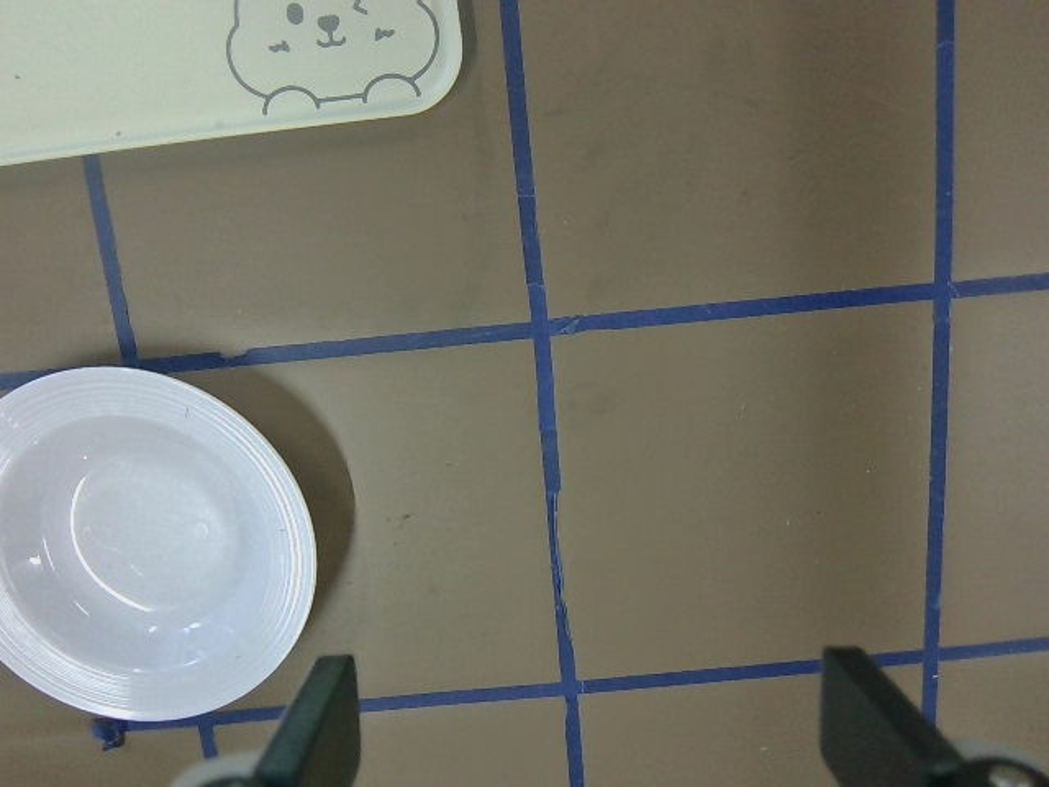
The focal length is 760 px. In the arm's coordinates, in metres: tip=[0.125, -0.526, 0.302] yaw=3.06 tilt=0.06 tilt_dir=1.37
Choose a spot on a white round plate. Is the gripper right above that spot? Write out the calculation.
White round plate: pixel (158, 556)
Spot straight below the gripper: (553, 410)
Gap right in the image ≈ -0.249 m
Gap up in the image ≈ -0.091 m
Image right, in the arm's axes = (cos(yaw), sin(yaw)) = (cos(3.06), sin(3.06)) = (-0.997, 0.082)
Image up, in the arm's axes = (-sin(yaw), cos(yaw)) = (-0.082, -0.997)
Move = gap right × image right + gap up × image up = -0.249 × (-0.997, 0.082) + (-0.091) × (-0.082, -0.997) = (0.256, 0.070) m
Target = tip + move = (0.125, -0.526) + (0.256, 0.070) = (0.381, -0.456) m
Distance to move = √(0.256² + 0.070²) = 0.265 m
Lined up (within 0.02 m)? 0.265 ≥ 0.02, so no
